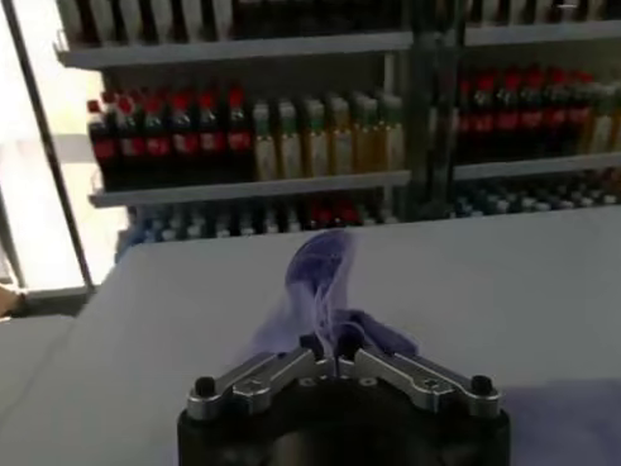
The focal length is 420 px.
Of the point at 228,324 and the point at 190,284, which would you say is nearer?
the point at 228,324

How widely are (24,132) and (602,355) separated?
196.7cm

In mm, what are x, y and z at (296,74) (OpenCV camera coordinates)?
(-47, -521, 1379)

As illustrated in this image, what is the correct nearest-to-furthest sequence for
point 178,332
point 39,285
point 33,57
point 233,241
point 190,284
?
point 178,332 → point 190,284 → point 233,241 → point 33,57 → point 39,285

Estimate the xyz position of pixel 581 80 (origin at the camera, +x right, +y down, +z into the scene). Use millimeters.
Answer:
(781, -439, 1213)

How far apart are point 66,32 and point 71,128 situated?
0.610 meters

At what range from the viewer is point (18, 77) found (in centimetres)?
156.1

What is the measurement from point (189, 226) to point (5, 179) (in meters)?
1.006

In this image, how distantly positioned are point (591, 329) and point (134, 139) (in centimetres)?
106.8

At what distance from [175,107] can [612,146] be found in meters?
1.281

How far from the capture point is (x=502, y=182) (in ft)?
4.750

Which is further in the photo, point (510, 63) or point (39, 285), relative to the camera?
point (39, 285)

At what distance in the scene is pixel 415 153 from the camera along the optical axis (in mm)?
1170

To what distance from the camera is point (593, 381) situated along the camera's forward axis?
1.191 feet

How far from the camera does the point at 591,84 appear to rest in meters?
1.237

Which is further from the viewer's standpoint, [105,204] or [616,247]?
[105,204]

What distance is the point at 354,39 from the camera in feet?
3.445

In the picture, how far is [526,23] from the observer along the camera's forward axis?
1.147 metres

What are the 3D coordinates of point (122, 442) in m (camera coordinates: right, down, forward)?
(-0.150, 0.167, 0.325)

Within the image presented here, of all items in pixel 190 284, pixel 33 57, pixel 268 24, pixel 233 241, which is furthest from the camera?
pixel 33 57

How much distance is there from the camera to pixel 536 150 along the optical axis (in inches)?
49.07

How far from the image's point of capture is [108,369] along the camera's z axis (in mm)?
401

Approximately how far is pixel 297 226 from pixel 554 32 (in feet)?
2.828
